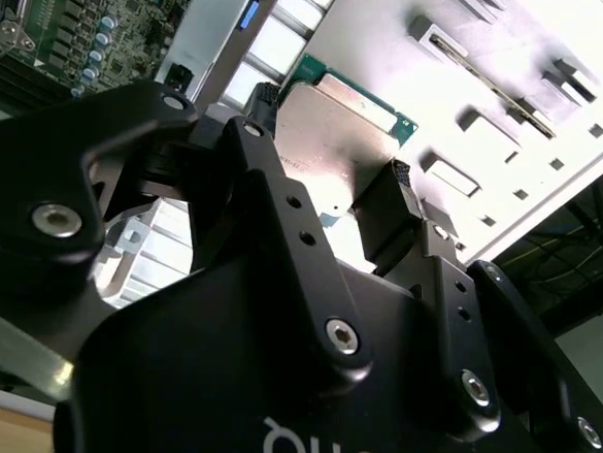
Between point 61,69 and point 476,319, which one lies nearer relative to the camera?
point 476,319

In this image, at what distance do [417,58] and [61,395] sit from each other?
323mm

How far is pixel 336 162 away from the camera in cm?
15.1

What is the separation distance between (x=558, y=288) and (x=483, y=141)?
1.590m

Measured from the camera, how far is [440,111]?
34.1 centimetres

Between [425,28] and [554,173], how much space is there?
8.10 inches

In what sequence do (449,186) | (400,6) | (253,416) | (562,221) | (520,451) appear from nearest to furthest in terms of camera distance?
(253,416)
(520,451)
(400,6)
(449,186)
(562,221)

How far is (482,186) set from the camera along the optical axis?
38.5 cm

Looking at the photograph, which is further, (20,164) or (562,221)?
(562,221)

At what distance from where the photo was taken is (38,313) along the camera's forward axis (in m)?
0.062

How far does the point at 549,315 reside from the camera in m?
1.670

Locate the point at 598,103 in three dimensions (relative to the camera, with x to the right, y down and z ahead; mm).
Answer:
(251, -104, 347)

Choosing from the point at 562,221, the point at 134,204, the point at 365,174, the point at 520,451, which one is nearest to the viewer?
the point at 520,451

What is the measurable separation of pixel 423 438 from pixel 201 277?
0.161 ft

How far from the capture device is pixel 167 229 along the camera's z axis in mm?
420

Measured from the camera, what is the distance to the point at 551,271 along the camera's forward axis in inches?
62.39

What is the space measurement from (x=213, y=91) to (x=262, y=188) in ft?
0.848

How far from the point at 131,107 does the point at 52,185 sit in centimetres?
3.5

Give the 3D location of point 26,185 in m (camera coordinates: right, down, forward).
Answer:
(-0.045, -0.007, 0.065)

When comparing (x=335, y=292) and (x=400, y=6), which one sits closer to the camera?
(x=335, y=292)

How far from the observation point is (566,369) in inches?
4.03

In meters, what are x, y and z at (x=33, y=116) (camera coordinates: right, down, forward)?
(-0.052, -0.021, 0.078)

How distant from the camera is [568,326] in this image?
1287 mm
